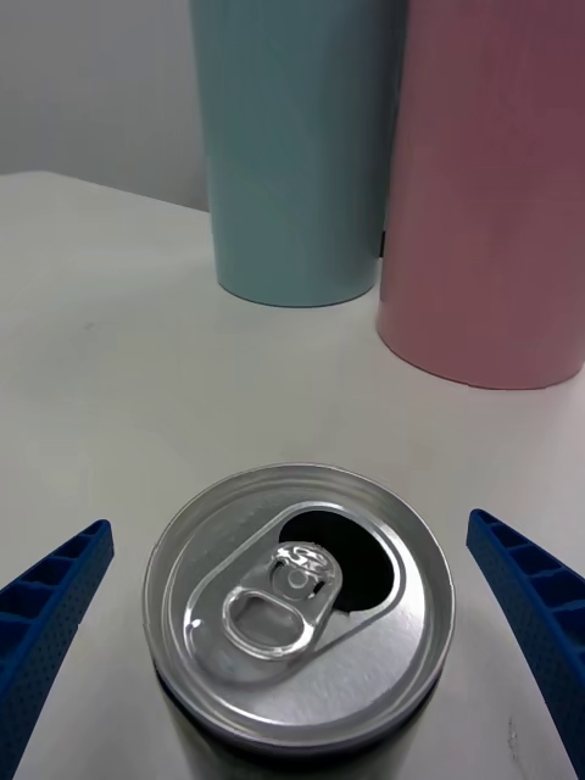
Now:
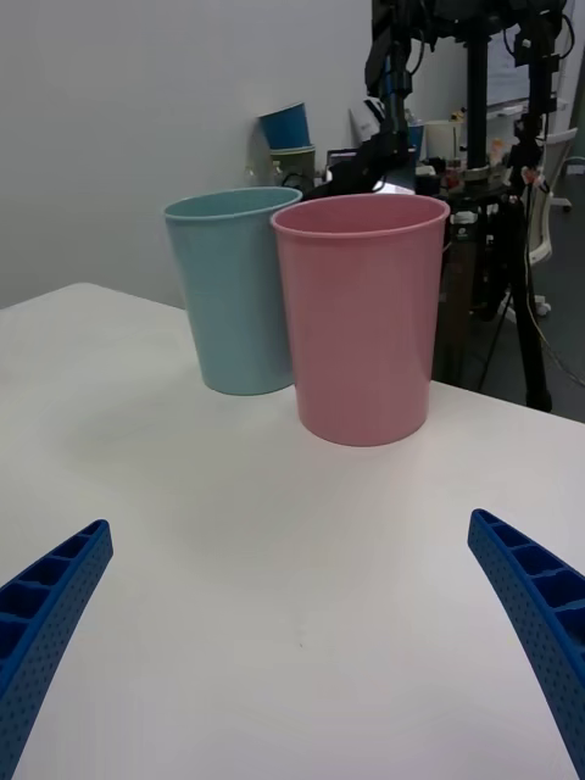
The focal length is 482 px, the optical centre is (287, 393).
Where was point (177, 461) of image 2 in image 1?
[193, 394]
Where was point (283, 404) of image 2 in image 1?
[353, 321]
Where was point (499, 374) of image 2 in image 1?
hidden
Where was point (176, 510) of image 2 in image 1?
[200, 479]
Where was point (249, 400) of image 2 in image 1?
[298, 313]
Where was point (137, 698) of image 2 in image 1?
out of view
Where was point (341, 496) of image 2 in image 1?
[504, 469]
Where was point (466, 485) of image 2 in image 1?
out of view
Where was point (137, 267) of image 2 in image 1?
[111, 183]
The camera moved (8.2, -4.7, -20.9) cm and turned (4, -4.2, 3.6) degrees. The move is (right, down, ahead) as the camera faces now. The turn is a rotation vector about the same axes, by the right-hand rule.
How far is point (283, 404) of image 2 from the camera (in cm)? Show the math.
Same point in image 1: (353, 321)
Lens distortion: small
With the camera's turn undone = (353, 321) rotated by (-4, 4.2, -3.6) degrees = (385, 349)
Shift in x = 385 - 283 = 102 px
Pixels from centre = 385 - 287 = 98 px
Depth = (focal length · move right - pixels from centre · move ahead) / shift = (482 · 8.2 - 98 · (-20.9)) / 102 = (3952.4 - (-2048.2)) / 102 = 6000.6 / 102 = 58.8 cm
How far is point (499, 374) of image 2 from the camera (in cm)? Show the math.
Same point in image 1: hidden, so can't triangulate
Depth ≈ 212.6 cm
